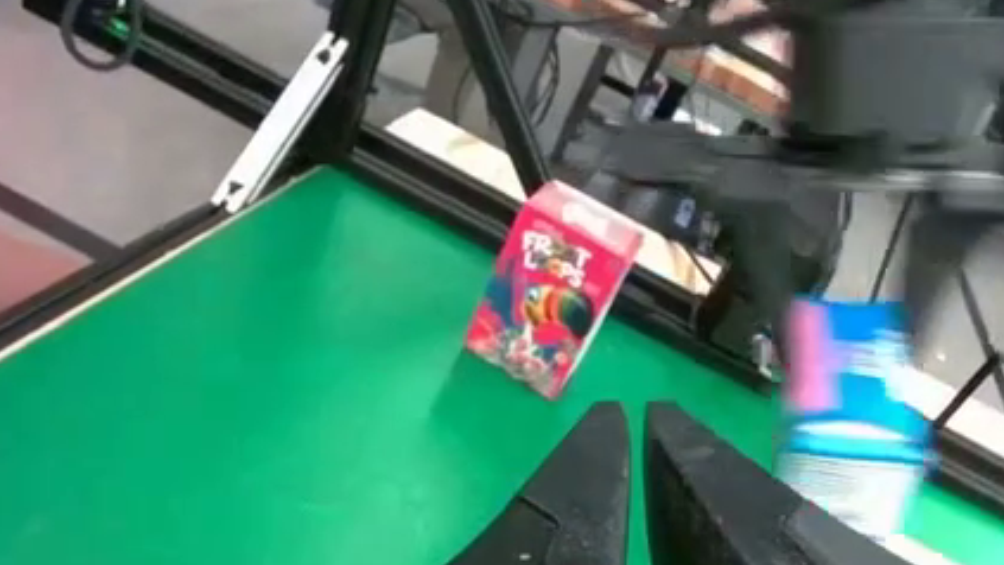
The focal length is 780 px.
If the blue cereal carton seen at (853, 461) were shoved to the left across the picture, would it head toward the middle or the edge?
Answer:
the middle
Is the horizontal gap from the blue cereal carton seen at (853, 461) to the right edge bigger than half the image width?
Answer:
no
